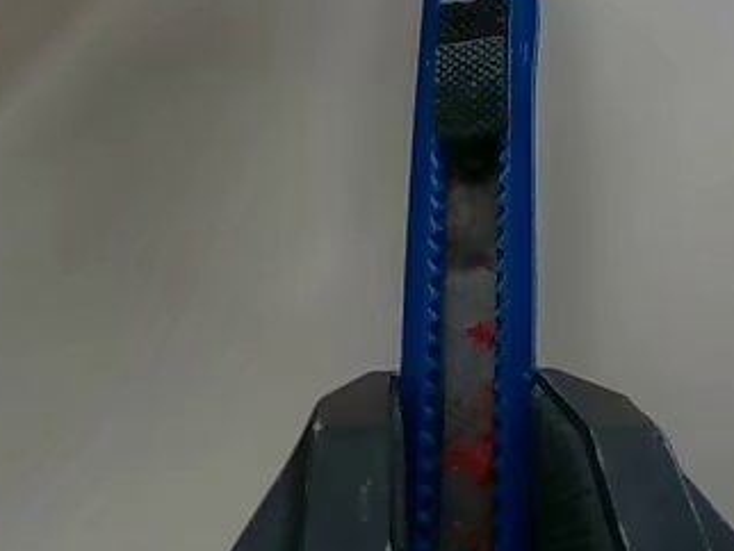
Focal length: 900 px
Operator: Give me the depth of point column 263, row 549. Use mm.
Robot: 69 mm
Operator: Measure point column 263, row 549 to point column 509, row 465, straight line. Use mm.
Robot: 29 mm
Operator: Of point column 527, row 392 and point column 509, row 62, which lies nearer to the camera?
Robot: Point column 527, row 392
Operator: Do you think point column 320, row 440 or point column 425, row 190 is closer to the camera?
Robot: Point column 320, row 440
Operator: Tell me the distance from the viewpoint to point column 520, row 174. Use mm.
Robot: 108 mm
